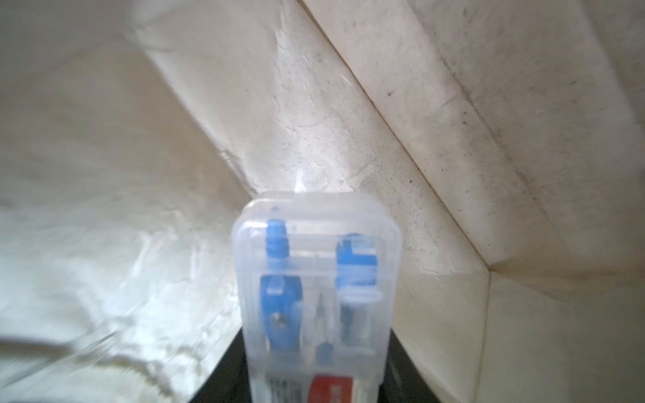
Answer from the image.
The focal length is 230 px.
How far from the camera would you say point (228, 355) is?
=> I'd estimate 6.9 centimetres.
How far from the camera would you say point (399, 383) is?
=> I'd estimate 6.0 centimetres.
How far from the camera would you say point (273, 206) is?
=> I'd estimate 6.8 centimetres.
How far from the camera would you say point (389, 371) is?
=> I'd estimate 6.5 centimetres.
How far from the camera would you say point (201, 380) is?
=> I'd estimate 13.2 centimetres.
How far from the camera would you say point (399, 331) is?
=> I'd estimate 17.0 centimetres.
